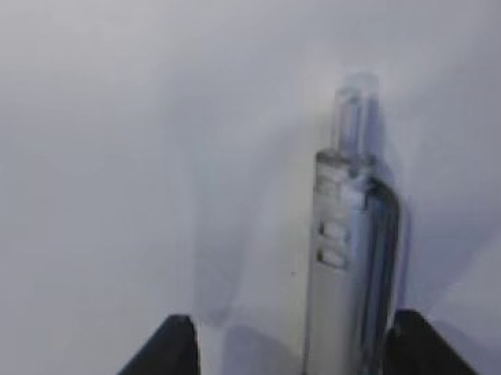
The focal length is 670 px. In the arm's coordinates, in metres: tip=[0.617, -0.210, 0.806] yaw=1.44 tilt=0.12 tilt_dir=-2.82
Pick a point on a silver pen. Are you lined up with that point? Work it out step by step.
Silver pen: pixel (343, 342)
Spot straight below the gripper: (289, 305)
Offset right in the image ~ 0.010 m
Offset up in the image ~ -0.002 m
Image right, in the arm's axes = (cos(yaw), sin(yaw)) = (cos(1.44), sin(1.44)) = (0.130, 0.991)
Image up, in the arm's axes = (-sin(yaw), cos(yaw)) = (-0.991, 0.130)
Move = offset right * image right + offset up * image up = 0.010 * (0.130, 0.991) + (-0.002) * (-0.991, 0.130) = (0.003, 0.010) m
Target = tip + move = (0.617, -0.210) + (0.003, 0.010) = (0.620, -0.200) m
Distance to move = sqrt(0.003**2 + 0.010**2) = 0.010 m
Lined up (within 0.02 m)? 0.010 < 0.02, so yes
